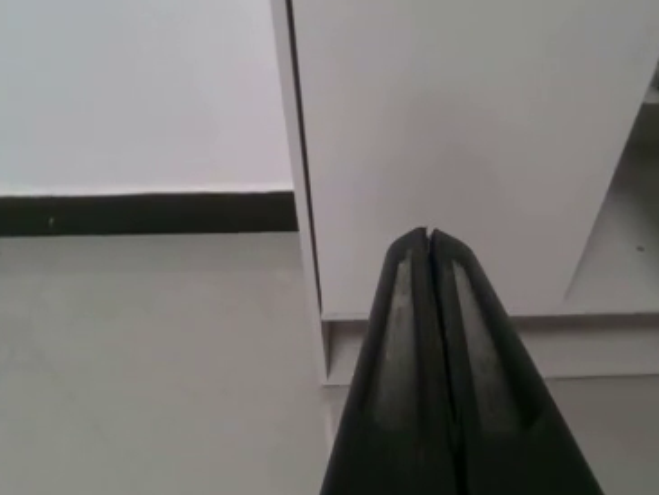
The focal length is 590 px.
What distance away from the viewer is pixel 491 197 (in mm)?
434

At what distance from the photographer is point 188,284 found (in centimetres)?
71.4

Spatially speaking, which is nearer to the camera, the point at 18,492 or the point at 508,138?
the point at 508,138

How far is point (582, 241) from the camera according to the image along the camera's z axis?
45.4cm

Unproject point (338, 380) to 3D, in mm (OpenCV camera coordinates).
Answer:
(11, 139, 615)

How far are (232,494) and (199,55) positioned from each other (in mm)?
429

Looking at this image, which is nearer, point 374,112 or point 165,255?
point 374,112

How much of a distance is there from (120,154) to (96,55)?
0.379ft

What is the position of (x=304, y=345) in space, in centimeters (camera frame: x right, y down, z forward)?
(-2.6, 10.9, 65.5)

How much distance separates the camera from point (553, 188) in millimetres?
420

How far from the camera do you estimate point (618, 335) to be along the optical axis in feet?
2.062

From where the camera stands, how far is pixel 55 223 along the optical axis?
2.459ft

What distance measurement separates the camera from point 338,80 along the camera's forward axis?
370mm

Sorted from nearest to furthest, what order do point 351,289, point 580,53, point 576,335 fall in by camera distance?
1. point 580,53
2. point 351,289
3. point 576,335

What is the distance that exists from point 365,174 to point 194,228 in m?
0.386

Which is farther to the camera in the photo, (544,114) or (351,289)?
(351,289)

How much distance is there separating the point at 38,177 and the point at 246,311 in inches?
11.31

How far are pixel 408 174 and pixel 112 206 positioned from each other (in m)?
0.444

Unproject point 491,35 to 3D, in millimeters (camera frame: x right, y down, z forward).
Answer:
(97, -126, 347)

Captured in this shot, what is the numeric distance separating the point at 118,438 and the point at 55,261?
259 mm

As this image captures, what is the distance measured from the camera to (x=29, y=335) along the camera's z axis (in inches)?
26.78

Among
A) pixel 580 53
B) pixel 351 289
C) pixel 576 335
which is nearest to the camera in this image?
pixel 580 53

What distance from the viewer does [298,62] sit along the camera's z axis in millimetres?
360
